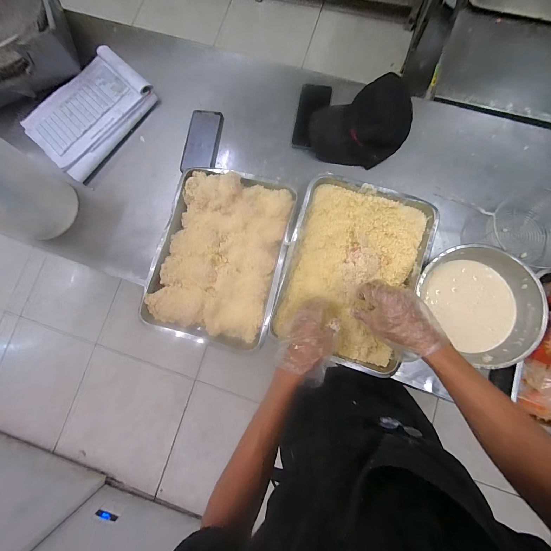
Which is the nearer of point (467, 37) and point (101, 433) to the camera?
point (467, 37)

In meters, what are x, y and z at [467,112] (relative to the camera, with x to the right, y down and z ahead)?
(0.452, -0.383, 0.621)

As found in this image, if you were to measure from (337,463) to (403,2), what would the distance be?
2.46 meters

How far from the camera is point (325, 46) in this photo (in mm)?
1833

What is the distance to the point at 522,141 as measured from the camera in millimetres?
611

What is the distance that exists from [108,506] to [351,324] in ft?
5.07

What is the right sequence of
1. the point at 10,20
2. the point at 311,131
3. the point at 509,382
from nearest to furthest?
the point at 509,382
the point at 311,131
the point at 10,20

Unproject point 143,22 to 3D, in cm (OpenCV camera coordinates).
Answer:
(-76.3, -146.2, 152.3)

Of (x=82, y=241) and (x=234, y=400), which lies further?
(x=234, y=400)

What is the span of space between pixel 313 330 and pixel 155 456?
164.2cm

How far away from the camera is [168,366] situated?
4.827 ft

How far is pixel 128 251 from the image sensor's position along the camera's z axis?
664 mm

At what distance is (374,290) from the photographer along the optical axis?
0.45 m

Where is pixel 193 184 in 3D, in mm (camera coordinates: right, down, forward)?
(-185, -205, 591)

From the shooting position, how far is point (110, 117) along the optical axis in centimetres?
68.1

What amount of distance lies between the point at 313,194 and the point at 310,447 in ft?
1.64

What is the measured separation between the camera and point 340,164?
63.6cm

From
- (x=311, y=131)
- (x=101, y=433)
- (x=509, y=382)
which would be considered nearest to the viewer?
(x=509, y=382)

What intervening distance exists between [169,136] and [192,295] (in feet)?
1.47

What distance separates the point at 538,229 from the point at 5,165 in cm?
118.1

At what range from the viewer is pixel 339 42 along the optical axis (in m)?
1.82

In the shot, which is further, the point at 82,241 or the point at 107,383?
the point at 107,383

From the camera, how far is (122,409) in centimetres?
158.6
